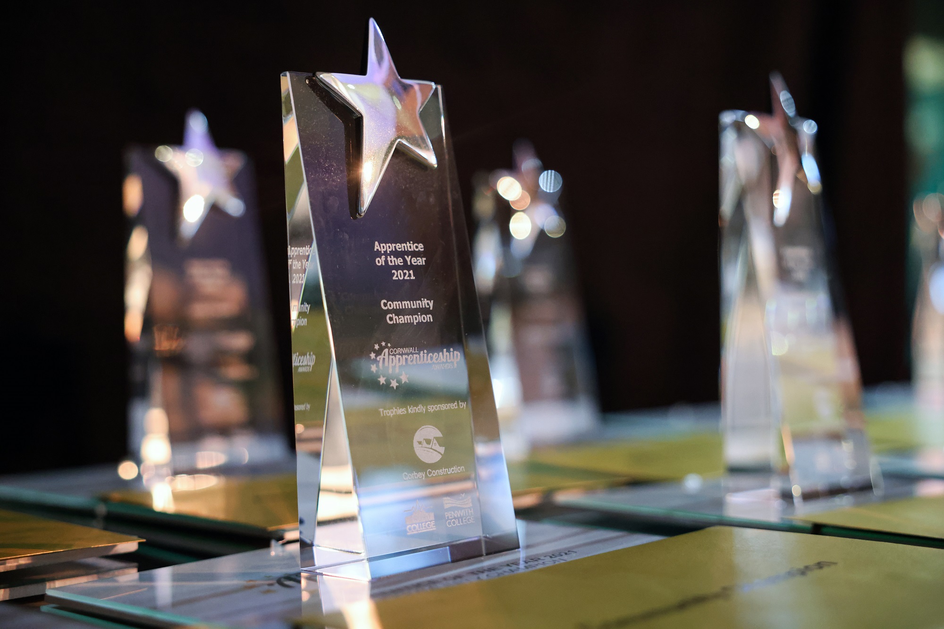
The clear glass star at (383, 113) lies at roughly 22.7 in from the camera.
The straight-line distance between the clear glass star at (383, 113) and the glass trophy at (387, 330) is 3.4 in.
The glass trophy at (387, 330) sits 22.3 in from the camera.
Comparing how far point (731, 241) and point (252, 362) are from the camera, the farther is point (252, 362).
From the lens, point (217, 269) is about 31.7 in away.
